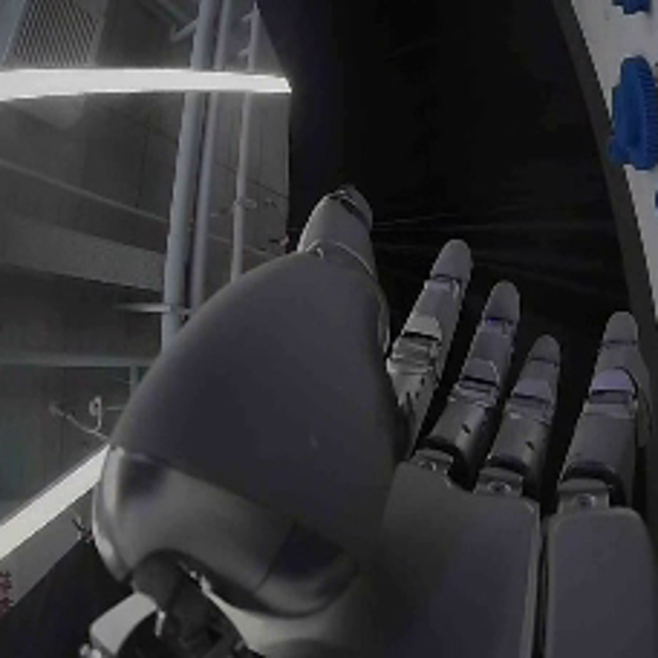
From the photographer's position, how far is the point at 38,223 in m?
1.744

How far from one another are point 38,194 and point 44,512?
1487 mm

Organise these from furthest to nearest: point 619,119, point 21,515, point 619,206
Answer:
point 21,515 > point 619,206 > point 619,119

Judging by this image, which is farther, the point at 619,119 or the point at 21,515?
the point at 21,515

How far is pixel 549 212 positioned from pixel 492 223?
0.639ft

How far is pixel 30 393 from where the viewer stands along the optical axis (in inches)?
83.50

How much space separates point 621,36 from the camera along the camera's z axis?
19.7 centimetres

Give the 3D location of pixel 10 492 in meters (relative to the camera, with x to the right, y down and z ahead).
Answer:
(-2.028, 0.951, 2.038)

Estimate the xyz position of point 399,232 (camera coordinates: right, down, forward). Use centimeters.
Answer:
(25.8, -28.0, 140.0)

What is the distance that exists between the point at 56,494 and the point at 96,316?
1202mm

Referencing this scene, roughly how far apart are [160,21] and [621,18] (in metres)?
3.188

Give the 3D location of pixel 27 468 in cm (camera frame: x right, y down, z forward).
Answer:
(-194.1, 82.7, 212.9)

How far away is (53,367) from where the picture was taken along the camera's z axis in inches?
87.63

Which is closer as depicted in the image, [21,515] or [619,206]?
[619,206]

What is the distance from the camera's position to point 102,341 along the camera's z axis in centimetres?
237.5

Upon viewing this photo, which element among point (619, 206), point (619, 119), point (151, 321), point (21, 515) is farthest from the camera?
point (151, 321)

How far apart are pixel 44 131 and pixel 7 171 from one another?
311 millimetres

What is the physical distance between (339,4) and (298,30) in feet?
0.794

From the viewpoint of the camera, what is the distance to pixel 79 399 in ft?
7.794

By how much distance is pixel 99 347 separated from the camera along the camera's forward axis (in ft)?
7.744

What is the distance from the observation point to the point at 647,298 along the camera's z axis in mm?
260

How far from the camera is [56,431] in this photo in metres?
2.273
